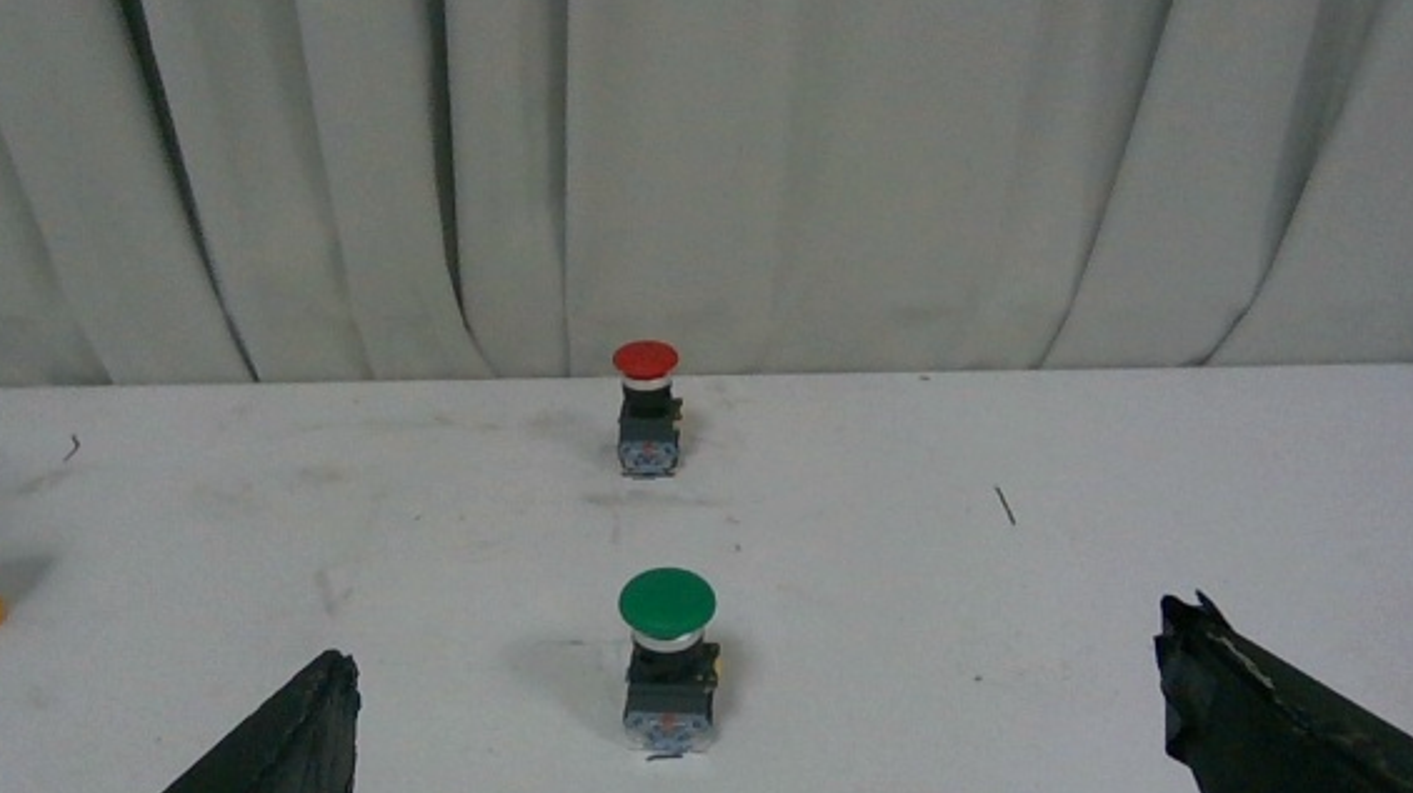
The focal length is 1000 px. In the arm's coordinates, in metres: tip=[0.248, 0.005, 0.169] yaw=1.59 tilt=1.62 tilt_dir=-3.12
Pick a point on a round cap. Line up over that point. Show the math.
Round cap: pixel (668, 601)
Spot straight below the gripper: below the image
Gap right in the image ≈ -0.004 m
Gap up in the image ≈ 0.242 m
Image right, in the arm's axes = (cos(yaw), sin(yaw)) = (cos(1.59), sin(1.59)) = (-0.019, 1.000)
Image up, in the arm's axes = (-sin(yaw), cos(yaw)) = (-1.000, -0.019)
Move = gap right · image right + gap up · image up = -0.004 · (-0.019, 1.000) + 0.242 · (-1.000, -0.019) = (-0.242, -0.009) m
New position = tip + move = (0.248, 0.005) + (-0.242, -0.009) = (0.006, -0.004) m
Length of the move = √((-0.242)² + (-0.009)²) = 0.242 m
Lined up before the move (within 0.02 m)? 0.242 ≥ 0.02, so no
